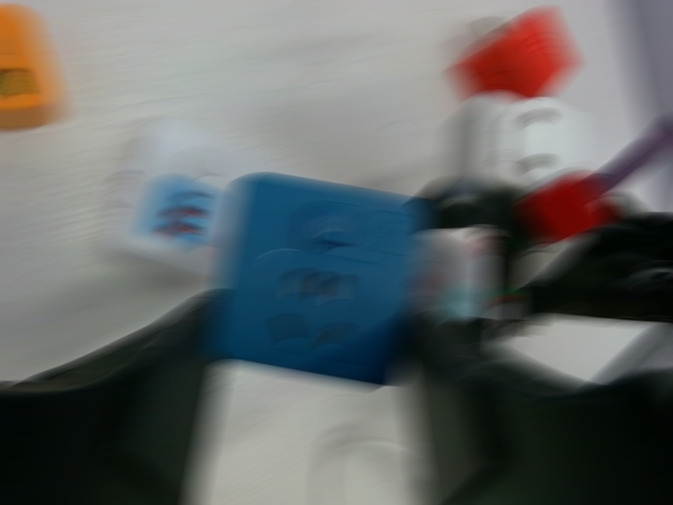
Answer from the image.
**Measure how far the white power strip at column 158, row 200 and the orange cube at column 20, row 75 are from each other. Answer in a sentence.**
It's about 8.7 centimetres.

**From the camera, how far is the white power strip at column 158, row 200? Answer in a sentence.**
I'd estimate 24.9 centimetres.

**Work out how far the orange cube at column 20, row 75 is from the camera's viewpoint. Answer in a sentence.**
I'd estimate 19.7 centimetres.

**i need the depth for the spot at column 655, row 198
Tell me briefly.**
About 55.6 centimetres from the camera.

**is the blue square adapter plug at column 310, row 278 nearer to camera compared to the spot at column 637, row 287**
yes

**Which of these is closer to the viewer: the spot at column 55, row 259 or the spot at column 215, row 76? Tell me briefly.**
Closer: the spot at column 55, row 259

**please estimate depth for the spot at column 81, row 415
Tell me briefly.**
Close to 6.2 centimetres.

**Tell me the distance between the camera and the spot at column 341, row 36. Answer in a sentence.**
It's 32.0 centimetres away.

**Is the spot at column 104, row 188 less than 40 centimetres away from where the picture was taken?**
yes

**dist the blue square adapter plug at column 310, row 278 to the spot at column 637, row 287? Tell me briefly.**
Close to 16.7 centimetres.

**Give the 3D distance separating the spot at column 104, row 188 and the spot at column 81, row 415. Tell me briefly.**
Around 21.1 centimetres, point to point.

